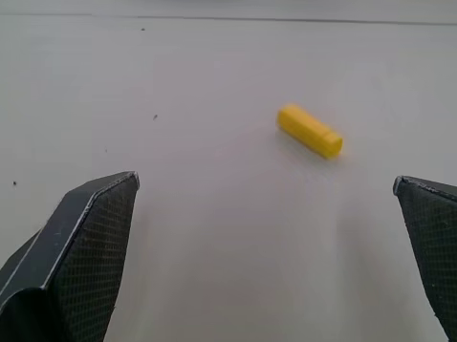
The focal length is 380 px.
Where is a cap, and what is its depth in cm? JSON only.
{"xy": [311, 131], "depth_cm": 17.0}
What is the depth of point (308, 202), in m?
0.147
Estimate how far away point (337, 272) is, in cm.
12.4
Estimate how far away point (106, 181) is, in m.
0.089
